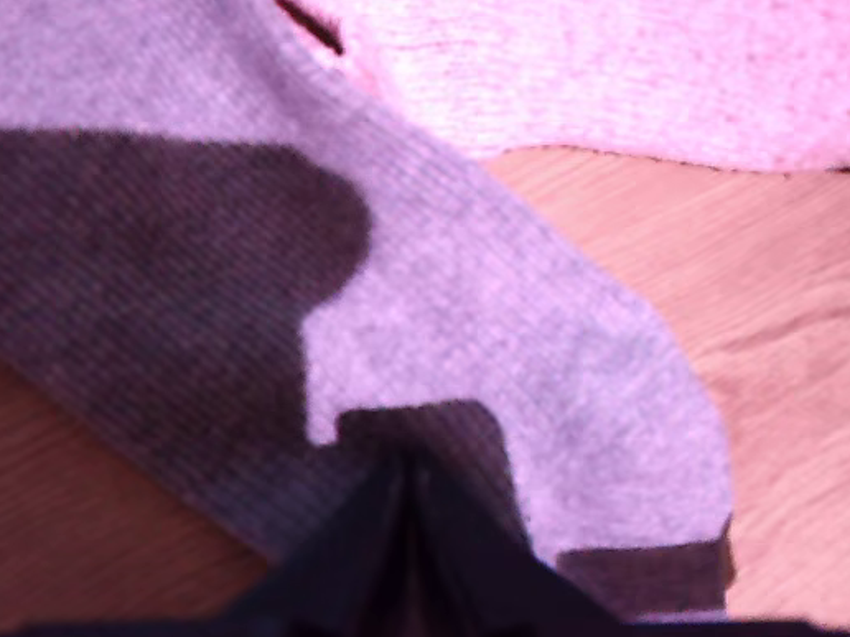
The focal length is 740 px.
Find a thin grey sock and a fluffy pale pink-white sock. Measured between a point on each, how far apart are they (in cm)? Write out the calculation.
Thin grey sock: pixel (504, 272), depth ≈ 13.8 cm
Fluffy pale pink-white sock: pixel (638, 28), depth ≈ 15.8 cm
Difference in the image plane ≈ 6.1 cm
Depth difference = 15.8 − 13.8 = 2.0 cm
Distance = √(difference in the image plane² + depth difference²) = √(6.1² + 2.0²) = 6.4 cm
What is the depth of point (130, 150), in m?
0.130
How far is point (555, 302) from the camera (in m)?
0.139
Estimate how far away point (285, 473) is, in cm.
12.7
